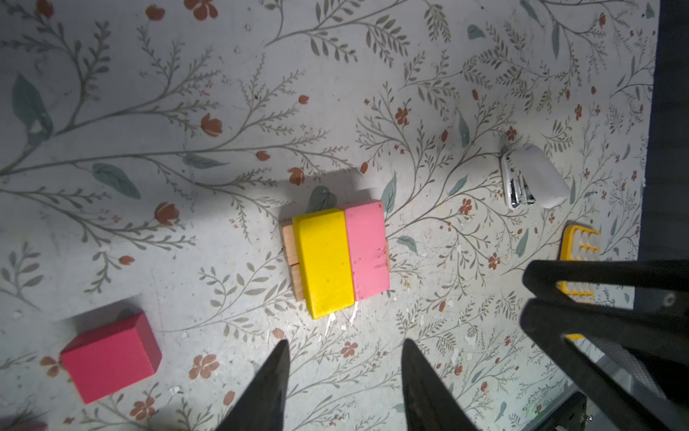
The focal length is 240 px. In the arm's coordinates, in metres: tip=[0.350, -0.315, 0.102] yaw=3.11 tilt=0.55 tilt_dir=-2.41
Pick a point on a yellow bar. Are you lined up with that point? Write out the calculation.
Yellow bar: at (319, 228)
Going straight down, the gripper lands at: (298, 289)
Error right in the image ≈ 0.011 m
Error up in the image ≈ 0.038 m
Image right, in the arm's axes = (cos(yaw), sin(yaw)) = (cos(3.11), sin(3.11)) = (-1.000, 0.032)
Image up, in the arm's axes = (-sin(yaw), cos(yaw)) = (-0.032, -1.000)
Move = error right × image right + error up × image up = 0.011 × (-1.000, 0.032) + 0.038 × (-0.032, -1.000) = (-0.012, -0.038) m
Target = tip + move = (0.350, -0.315) + (-0.012, -0.038) = (0.338, -0.353) m
Length of the move = √((-0.012)² + (-0.038)²) = 0.040 m
Lined up (within 0.02 m)? 0.040 ≥ 0.02, so no
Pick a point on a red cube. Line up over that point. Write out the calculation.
Red cube: at (111, 356)
Going straight down, the gripper lands at: (298, 289)
Error right in the image ≈ -0.095 m
Error up in the image ≈ -0.019 m
Image right, in the arm's axes = (cos(yaw), sin(yaw)) = (cos(3.11), sin(3.11)) = (-1.000, 0.032)
Image up, in the arm's axes = (-sin(yaw), cos(yaw)) = (-0.032, -1.000)
Move = error right × image right + error up × image up = -0.095 × (-1.000, 0.032) + (-0.019) × (-0.032, -1.000) = (0.096, 0.016) m
Target = tip + move = (0.350, -0.315) + (0.096, 0.016) = (0.446, -0.299) m
Length of the move = √(0.096² + 0.016²) = 0.097 m
Lined up to begin with (within 0.02 m)? 0.097 ≥ 0.02, so no
